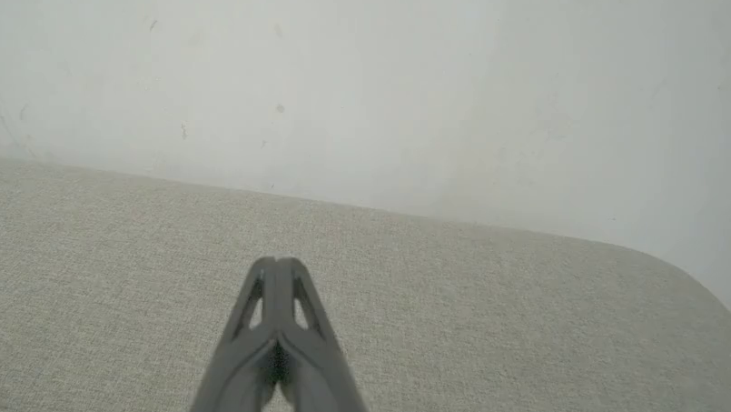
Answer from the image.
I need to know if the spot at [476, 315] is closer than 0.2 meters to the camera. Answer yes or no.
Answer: no
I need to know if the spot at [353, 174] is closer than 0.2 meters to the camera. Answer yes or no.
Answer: no
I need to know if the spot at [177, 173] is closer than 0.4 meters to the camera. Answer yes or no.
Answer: no
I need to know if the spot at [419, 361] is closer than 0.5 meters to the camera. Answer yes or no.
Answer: yes
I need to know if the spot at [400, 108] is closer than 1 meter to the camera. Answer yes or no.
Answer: yes
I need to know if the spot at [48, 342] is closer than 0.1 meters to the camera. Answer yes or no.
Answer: no
